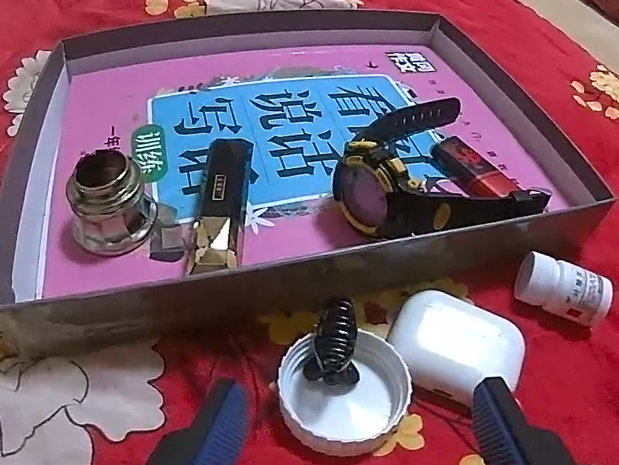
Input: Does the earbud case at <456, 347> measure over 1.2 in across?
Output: Yes
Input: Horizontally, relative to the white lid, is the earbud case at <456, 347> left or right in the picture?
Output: right
